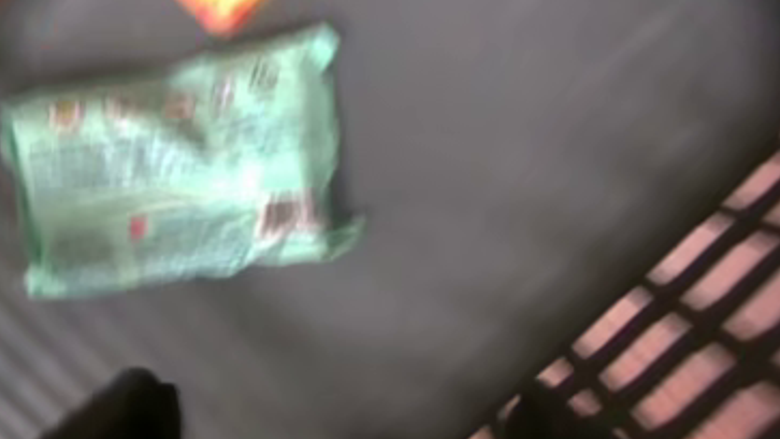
Is the teal packet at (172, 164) narrow enough for gripper fingers that max out at 0.04 meters?
(A) No
(B) Yes
(A) No
Determine whether the teal packet must move left or right to become horizontally centred in the image.
(A) right
(B) left
(A) right
